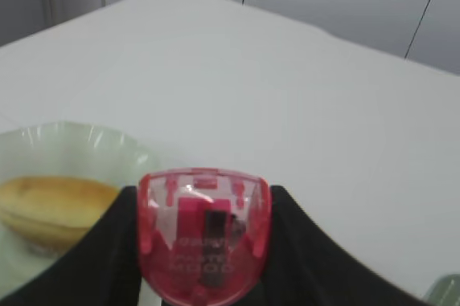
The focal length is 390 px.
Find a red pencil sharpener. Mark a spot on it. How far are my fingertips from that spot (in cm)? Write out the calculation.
Where the fingertips would meet: pixel (200, 195), depth ≈ 12.1 cm
Red pencil sharpener: pixel (205, 217), depth ≈ 10.0 cm
Forward = object depth − fingertip depth = 10.0 − 12.1 = -2.1 cm
Right of the fingertips ≈ 0.1 cm
Down from the fingertips ≈ 0.1 cm
Total distance = √(forward² + right² + down²) = √((-2.1)² + 0.1² + 0.1²) = 2.1 cm
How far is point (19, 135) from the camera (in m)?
0.423
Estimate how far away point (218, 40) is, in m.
0.769
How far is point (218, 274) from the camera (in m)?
0.106
